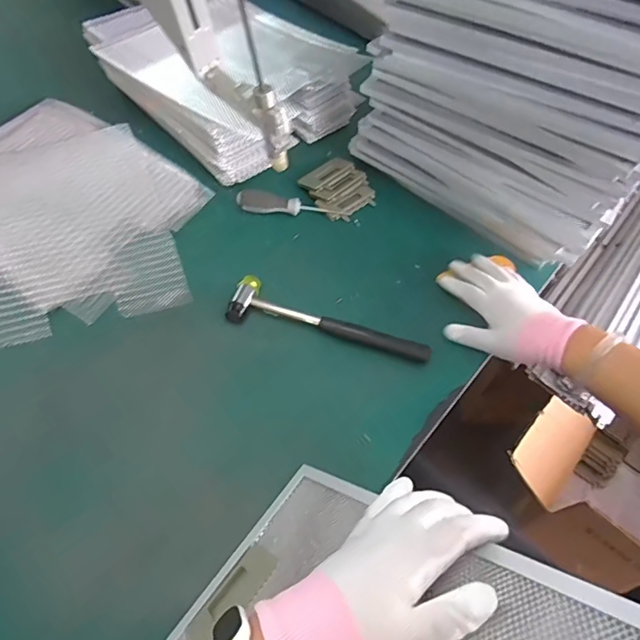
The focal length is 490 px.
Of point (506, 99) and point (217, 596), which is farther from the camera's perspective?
point (506, 99)

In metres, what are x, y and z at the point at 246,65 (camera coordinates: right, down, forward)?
(-0.108, -0.374, 0.716)

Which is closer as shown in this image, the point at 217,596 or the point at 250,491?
the point at 217,596

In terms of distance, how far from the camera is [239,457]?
1.771ft

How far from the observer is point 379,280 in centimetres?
65.0

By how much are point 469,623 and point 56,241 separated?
1.950 ft

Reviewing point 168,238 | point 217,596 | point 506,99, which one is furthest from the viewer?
point 168,238

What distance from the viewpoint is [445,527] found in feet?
1.03

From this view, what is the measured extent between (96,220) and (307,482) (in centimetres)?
43.0

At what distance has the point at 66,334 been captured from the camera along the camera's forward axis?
0.56m

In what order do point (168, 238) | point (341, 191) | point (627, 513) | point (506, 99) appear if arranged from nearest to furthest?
point (506, 99)
point (168, 238)
point (341, 191)
point (627, 513)

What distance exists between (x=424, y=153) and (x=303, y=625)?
576 mm

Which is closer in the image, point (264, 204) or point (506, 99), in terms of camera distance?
point (506, 99)

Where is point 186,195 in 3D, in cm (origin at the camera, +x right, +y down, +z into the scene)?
(-18.4, -17.0, 66.9)

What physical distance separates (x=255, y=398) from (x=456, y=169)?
1.301 feet

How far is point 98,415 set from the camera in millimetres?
535

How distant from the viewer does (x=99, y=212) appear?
63.9 cm

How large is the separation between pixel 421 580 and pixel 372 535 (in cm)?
4.6

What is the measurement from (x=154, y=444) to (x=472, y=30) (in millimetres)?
541

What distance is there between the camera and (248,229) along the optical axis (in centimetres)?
67.0

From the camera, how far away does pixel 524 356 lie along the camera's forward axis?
0.56 metres

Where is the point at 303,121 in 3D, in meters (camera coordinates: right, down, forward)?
(-0.025, -0.303, 0.743)

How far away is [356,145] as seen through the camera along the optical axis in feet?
2.35
